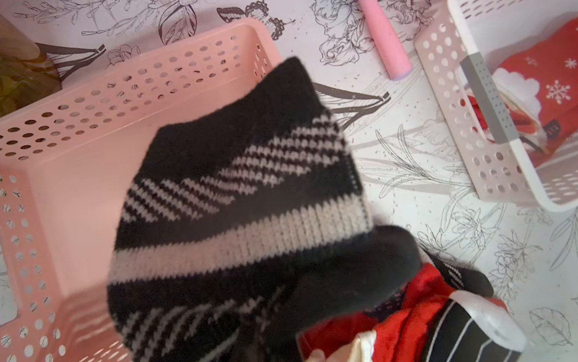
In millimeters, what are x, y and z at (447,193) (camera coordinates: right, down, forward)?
(177, 12, 339)

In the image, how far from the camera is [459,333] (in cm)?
26.4

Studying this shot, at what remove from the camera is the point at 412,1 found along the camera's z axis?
1.177 ft

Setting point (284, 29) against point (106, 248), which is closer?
point (106, 248)

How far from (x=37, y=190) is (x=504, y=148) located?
18.46 inches

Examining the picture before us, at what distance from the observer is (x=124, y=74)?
0.776ft

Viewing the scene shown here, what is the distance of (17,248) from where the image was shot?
0.817 feet

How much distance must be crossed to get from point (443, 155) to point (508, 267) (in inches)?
5.12

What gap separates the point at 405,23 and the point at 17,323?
0.488 metres

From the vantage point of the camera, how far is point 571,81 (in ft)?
1.093

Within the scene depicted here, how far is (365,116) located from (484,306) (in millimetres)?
201

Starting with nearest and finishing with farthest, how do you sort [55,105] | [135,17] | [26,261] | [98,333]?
1. [55,105]
2. [26,261]
3. [98,333]
4. [135,17]

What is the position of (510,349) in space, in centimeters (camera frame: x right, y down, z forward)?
(18.1, 12.8, 26.1)

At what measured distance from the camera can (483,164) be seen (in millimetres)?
313

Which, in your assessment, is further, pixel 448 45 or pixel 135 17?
pixel 135 17

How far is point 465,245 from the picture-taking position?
0.336m

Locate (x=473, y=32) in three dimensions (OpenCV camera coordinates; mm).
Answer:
(227, -173, 358)

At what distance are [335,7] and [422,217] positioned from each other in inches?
10.09

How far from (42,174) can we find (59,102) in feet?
0.359

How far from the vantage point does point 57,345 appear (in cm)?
25.8

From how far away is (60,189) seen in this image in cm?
28.8

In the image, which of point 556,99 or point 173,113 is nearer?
point 173,113

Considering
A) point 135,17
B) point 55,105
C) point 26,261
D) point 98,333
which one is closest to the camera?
point 55,105
